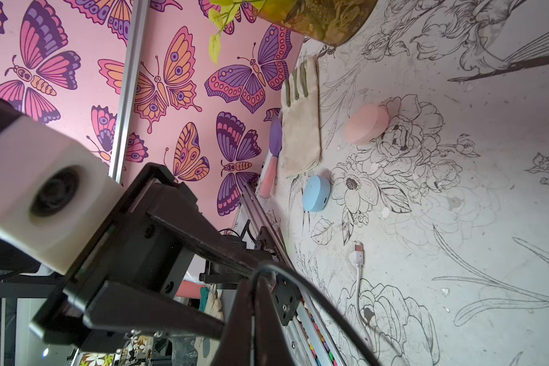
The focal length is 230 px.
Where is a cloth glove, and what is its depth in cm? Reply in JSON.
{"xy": [301, 130], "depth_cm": 47.3}
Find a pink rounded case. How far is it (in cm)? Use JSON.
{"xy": [366, 128], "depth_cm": 29.3}
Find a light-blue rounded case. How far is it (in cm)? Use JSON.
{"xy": [316, 193], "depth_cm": 36.5}
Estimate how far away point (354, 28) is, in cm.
38.1
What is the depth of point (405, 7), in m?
0.303
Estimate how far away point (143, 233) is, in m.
0.133
